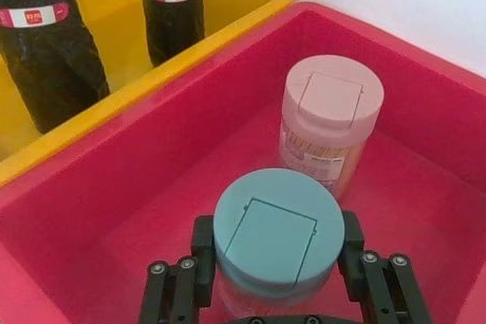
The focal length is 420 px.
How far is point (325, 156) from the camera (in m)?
0.212
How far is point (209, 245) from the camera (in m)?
0.150
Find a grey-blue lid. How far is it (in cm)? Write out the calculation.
Position in the image: (278, 237)
Edges: (216, 204), (335, 263)
Span in the image = sqrt((335 - 216)**2 + (263 - 204)**2) = 133 px
Actual span ~ 4.7 cm
Depth = focal length * actual span / span in the image = 420 * 4.7 / 133 = 14.8 cm
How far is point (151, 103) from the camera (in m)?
0.212
